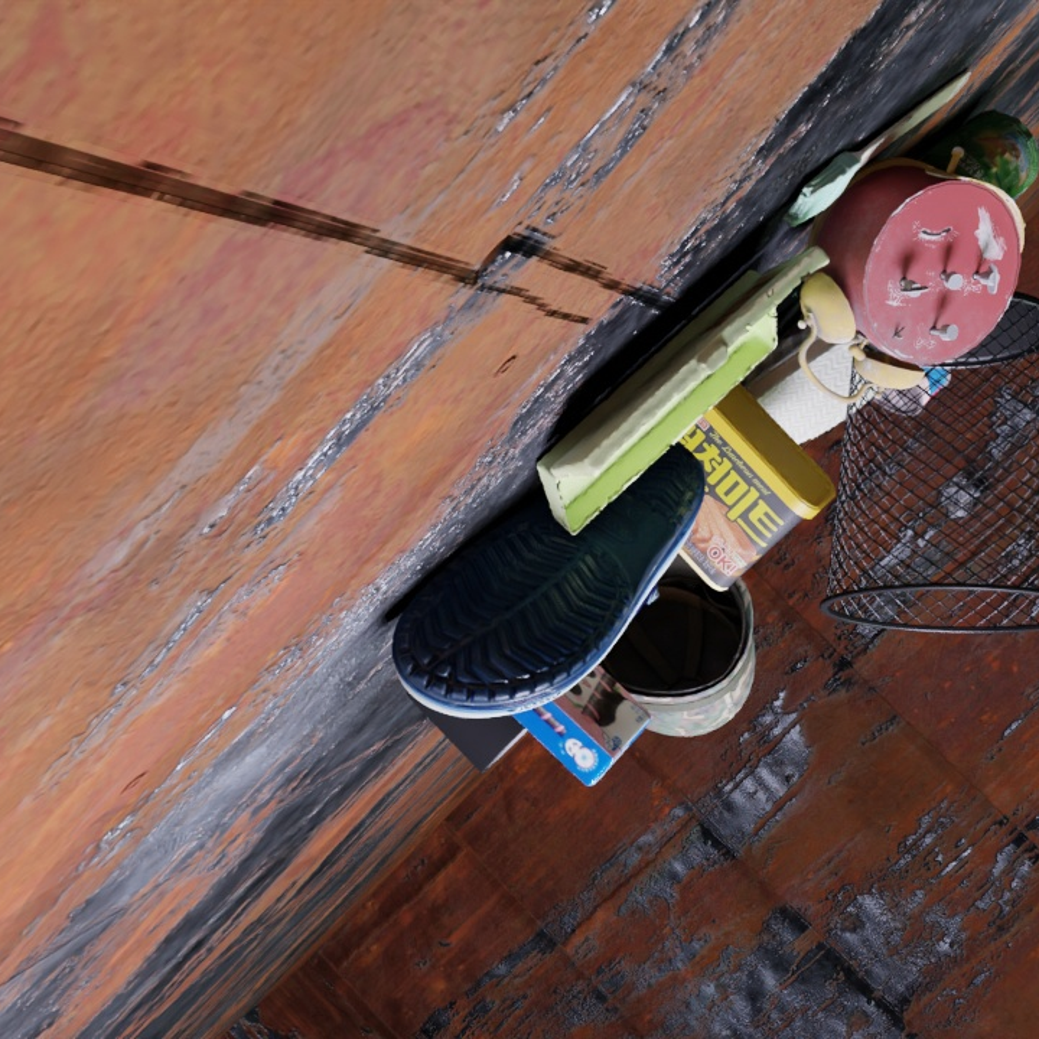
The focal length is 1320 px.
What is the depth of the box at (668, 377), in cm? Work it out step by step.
Edges: (549, 505), (824, 252)
Actual size across the line of sight: about 21.5 cm
Apparent size = sqrt((824 - 549)^2 + (505 - 252)^2) = 374 px
Distance from the camera = focal length * actual size / apparent size = 1320 * 21.5 / 374 = 75.9 cm
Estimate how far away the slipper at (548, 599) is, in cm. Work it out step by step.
Edges: (414, 699), (703, 467)
Actual size across the line of sight: about 23.1 cm
Apparent size = sqrt((703 - 414)^2 + (699 - 467)^2) = 371 px
Distance from the camera = focal length * actual size / apparent size = 1320 * 23.1 / 371 = 82.2 cm
